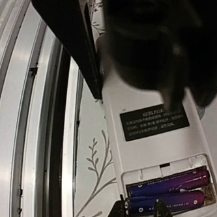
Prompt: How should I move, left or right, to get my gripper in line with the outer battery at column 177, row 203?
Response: Right, as far as I can tell.

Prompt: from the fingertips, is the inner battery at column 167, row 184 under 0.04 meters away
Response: yes

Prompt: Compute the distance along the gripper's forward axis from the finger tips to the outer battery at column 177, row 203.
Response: Roughly 7 millimeters.

